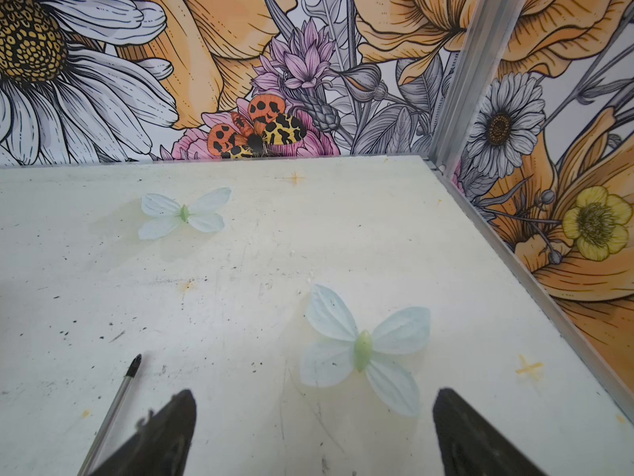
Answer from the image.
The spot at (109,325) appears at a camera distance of 20.8 centimeters.
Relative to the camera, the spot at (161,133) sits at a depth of 39.7 centimeters.
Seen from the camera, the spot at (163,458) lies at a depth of 7.2 centimeters.
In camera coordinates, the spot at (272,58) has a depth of 36.3 centimeters.
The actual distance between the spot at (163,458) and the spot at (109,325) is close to 18.3 centimeters.
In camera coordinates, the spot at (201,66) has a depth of 35.5 centimeters.
